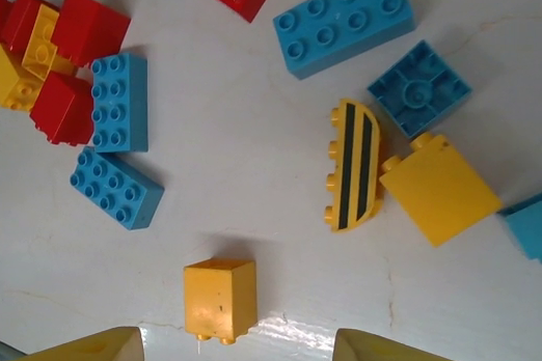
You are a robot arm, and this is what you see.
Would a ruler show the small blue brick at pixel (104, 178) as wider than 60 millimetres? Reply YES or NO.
NO
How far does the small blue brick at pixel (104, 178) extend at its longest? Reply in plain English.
That's around 65 millimetres.
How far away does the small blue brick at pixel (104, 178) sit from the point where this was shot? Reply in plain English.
275 millimetres, roughly.
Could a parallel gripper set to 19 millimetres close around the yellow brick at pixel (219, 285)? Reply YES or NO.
NO
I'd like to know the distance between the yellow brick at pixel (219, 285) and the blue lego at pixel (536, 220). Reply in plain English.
I get 147 millimetres.
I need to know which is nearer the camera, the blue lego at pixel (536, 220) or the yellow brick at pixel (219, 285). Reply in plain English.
Pretty sure it's the blue lego.
